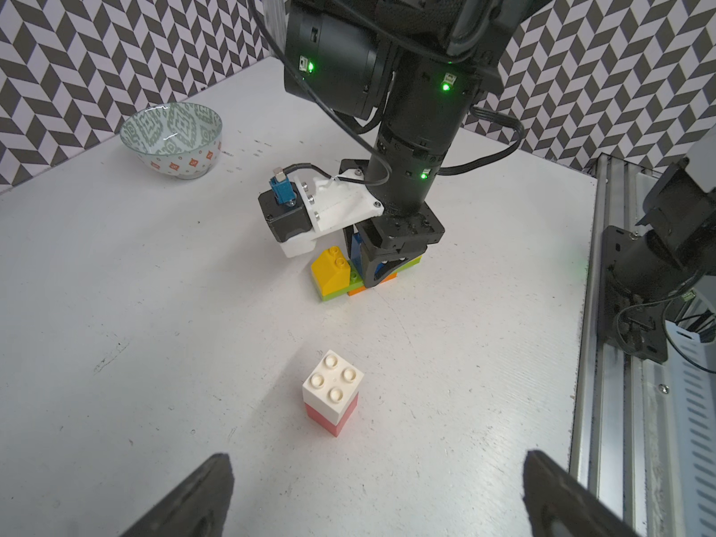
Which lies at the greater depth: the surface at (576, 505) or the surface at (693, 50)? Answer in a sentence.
The surface at (693, 50) is the more distant one.
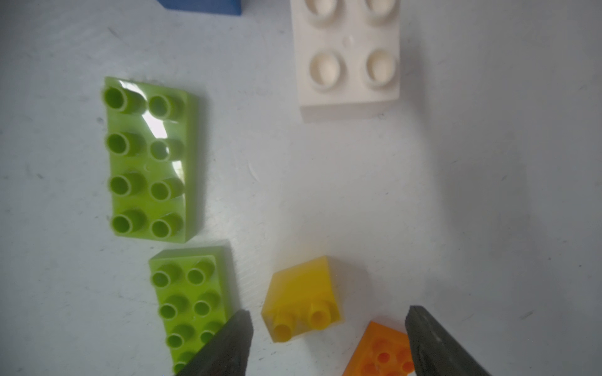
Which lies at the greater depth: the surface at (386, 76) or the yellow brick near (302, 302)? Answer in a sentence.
The yellow brick near (302, 302) is the more distant one.
